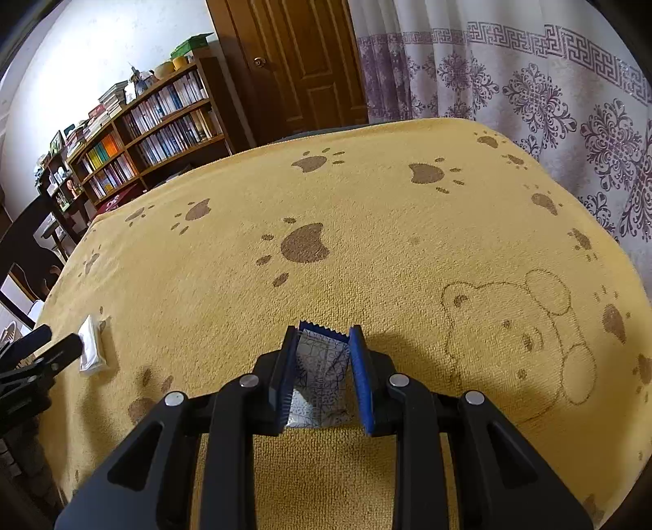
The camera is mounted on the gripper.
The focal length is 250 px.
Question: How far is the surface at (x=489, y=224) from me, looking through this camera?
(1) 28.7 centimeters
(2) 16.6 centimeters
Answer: 2

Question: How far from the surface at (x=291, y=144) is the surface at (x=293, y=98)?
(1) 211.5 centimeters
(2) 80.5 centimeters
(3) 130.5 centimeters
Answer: 3

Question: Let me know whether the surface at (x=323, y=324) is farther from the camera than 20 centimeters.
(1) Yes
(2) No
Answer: 2

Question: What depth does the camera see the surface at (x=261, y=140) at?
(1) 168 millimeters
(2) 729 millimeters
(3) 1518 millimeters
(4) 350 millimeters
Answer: 3

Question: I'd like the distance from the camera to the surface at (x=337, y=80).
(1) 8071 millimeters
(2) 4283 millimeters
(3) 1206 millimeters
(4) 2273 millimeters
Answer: 3

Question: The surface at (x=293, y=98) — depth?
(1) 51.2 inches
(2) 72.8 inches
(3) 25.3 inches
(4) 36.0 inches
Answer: 1

